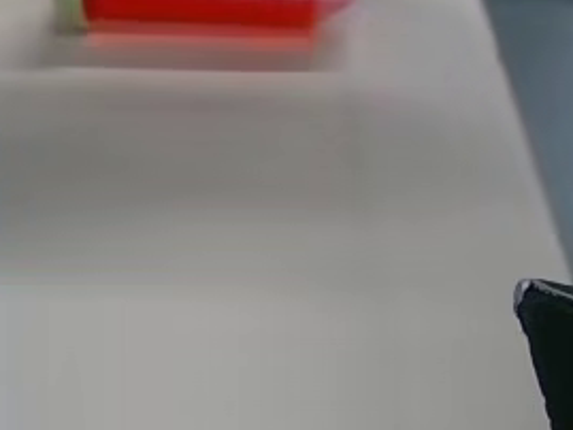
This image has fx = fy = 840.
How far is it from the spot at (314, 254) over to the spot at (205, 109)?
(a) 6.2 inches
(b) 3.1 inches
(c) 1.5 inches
(b) 3.1 inches
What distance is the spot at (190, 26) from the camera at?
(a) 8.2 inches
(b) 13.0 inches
(b) 13.0 inches
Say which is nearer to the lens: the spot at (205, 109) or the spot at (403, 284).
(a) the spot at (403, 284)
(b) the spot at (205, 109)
(a) the spot at (403, 284)
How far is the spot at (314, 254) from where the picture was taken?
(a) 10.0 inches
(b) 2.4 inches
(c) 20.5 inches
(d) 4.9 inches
(a) 10.0 inches
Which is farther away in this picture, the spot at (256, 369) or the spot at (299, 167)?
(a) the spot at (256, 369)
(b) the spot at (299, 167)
(b) the spot at (299, 167)
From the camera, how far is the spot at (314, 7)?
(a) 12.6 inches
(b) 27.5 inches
(a) 12.6 inches
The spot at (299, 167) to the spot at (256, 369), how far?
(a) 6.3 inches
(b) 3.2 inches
(b) 3.2 inches
